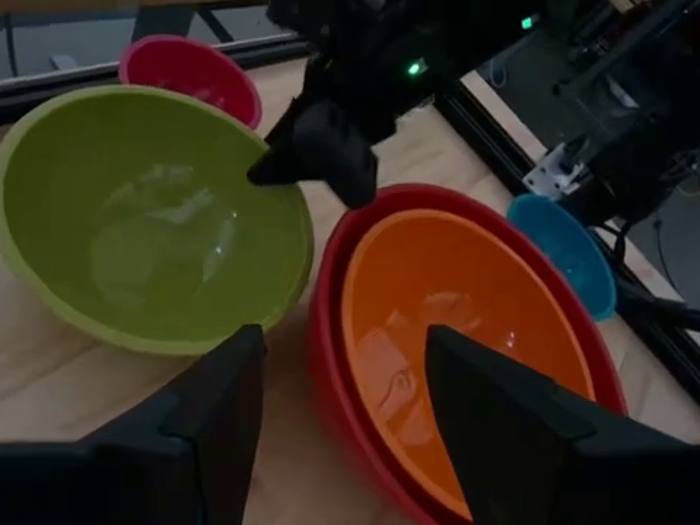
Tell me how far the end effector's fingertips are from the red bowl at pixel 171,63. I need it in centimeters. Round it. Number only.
38

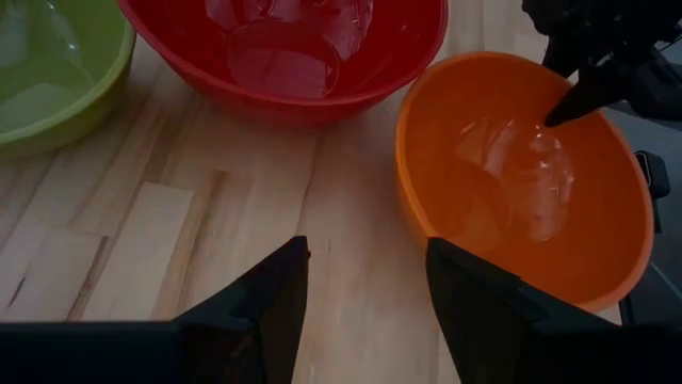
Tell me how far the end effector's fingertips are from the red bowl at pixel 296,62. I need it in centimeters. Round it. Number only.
29

